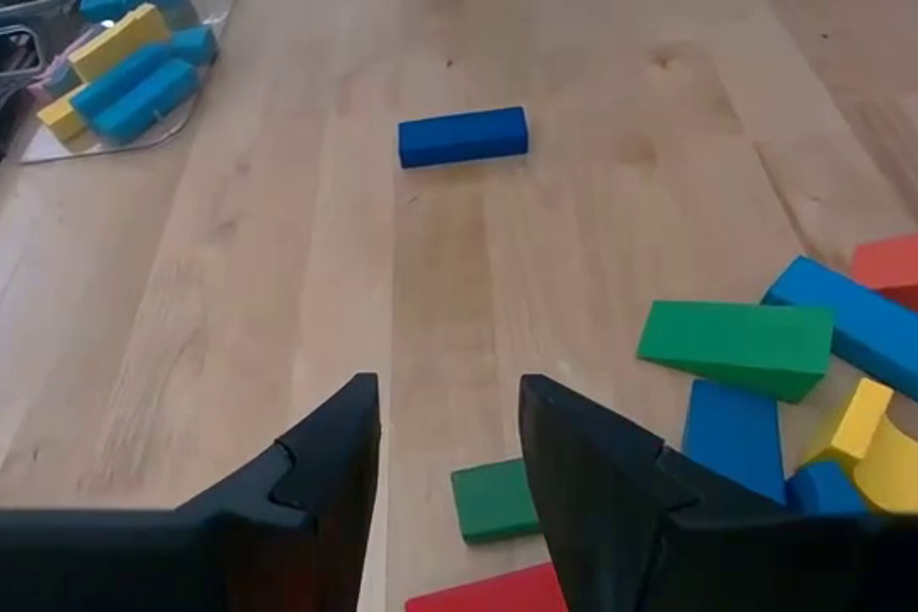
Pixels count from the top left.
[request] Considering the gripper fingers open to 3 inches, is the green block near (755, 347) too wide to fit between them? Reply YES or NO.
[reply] NO
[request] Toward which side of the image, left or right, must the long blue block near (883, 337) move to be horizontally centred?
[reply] left
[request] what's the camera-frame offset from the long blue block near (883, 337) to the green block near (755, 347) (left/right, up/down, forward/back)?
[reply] left 1.8 inches; down 0.2 inches; forward 0.1 inches
